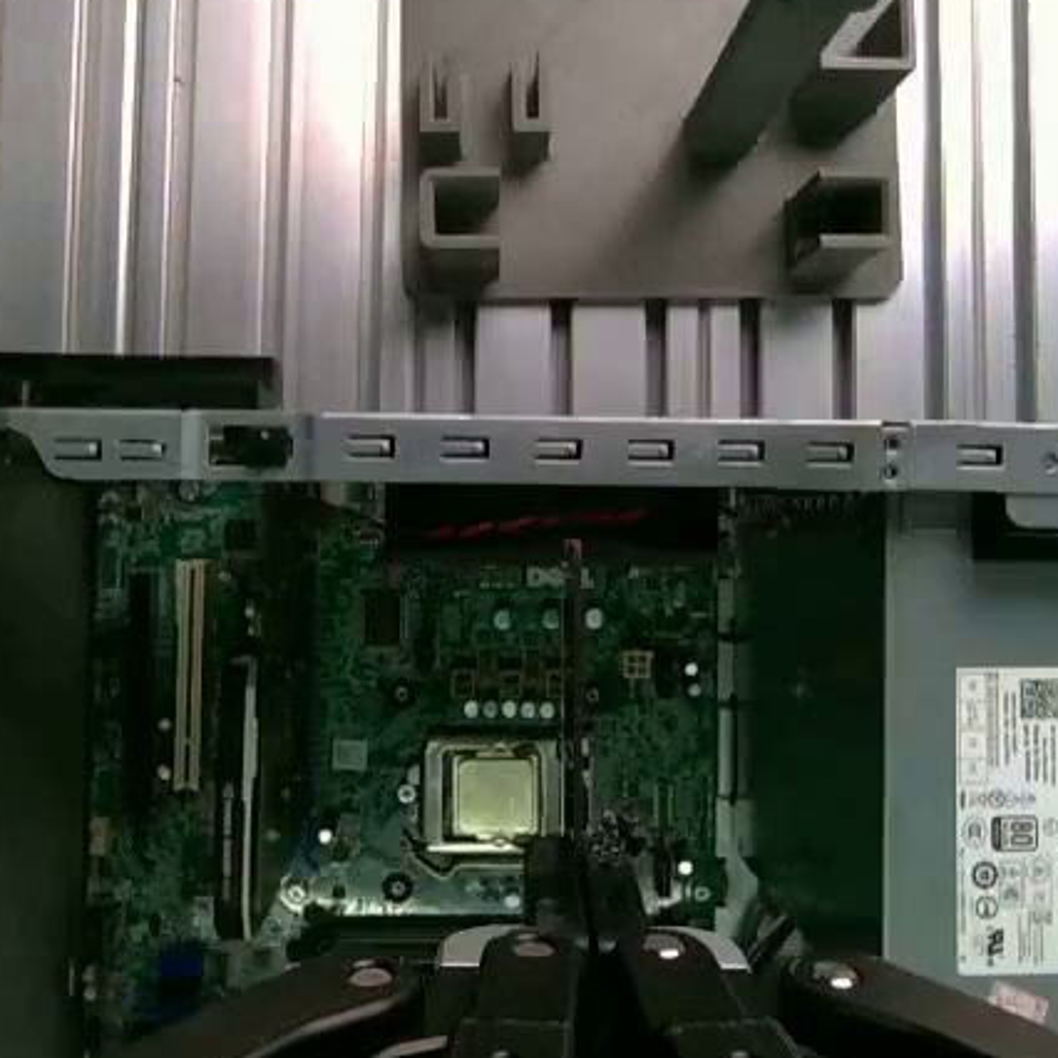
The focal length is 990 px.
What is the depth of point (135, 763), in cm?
37.4
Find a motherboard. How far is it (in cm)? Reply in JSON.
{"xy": [324, 753], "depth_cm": 38.3}
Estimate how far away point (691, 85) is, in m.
0.41
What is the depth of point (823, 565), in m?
0.30
